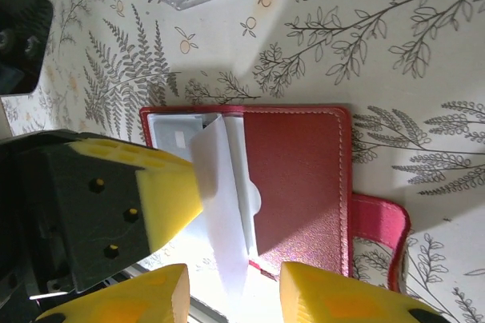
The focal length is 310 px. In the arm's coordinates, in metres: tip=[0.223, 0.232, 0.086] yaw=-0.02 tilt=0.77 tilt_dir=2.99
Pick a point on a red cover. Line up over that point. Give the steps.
Red cover: at (297, 183)
Spot straight below the gripper: (338, 200)
Offset right in the picture: about -0.022 m
Offset up in the picture: about 0.002 m
Picture right, in the arm's axes = (cos(yaw), sin(yaw)) = (cos(-0.02), sin(-0.02)) = (1.000, -0.020)
Picture up, in the arm's axes = (-sin(yaw), cos(yaw)) = (0.020, 1.000)
Move = offset right * picture right + offset up * picture up = -0.022 * (1.000, -0.020) + 0.002 * (0.020, 1.000) = (-0.022, 0.002) m
New position = tip + move = (0.223, 0.232) + (-0.022, 0.002) = (0.201, 0.234) m
Distance to move = sqrt((-0.022)^2 + 0.002^2) = 0.022 m
Lined up before the move (within 0.02 m)? 0.022 >= 0.02, so no
